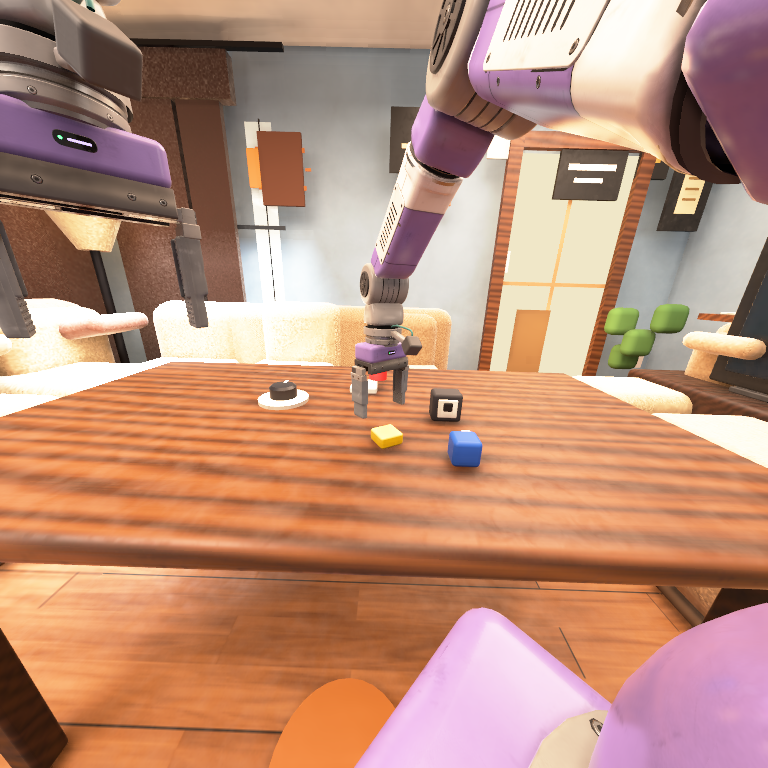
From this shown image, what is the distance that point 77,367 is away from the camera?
1.755 metres

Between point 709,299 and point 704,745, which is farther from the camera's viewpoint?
point 709,299

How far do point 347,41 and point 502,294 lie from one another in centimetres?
220.4

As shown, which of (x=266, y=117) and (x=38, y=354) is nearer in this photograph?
(x=38, y=354)

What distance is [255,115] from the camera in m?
2.222

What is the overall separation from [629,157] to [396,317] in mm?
2952

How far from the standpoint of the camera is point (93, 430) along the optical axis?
0.575 meters

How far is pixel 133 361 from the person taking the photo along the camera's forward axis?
9.467ft

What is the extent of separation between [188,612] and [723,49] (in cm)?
145.2

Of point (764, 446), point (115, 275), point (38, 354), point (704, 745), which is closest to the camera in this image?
point (704, 745)

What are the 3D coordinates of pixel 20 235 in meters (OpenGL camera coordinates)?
(-2.483, 1.014, -1.897)

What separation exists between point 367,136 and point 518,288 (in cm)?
176.7

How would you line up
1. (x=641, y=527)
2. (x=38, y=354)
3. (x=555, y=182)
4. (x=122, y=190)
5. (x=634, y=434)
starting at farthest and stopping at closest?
(x=555, y=182) > (x=38, y=354) > (x=634, y=434) > (x=641, y=527) > (x=122, y=190)

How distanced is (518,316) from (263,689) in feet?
8.940

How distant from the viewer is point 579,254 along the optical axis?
233.5 cm

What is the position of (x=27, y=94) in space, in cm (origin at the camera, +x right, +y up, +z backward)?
(-20.0, 16.3, -15.6)

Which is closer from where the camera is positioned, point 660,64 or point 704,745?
point 704,745

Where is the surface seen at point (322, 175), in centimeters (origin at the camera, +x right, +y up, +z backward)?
(-51.9, 175.9, -234.3)

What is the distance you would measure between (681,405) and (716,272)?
164.6cm

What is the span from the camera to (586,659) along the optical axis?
865mm

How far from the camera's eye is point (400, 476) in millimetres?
459

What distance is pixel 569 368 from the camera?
8.682ft

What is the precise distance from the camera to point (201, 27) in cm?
196.0
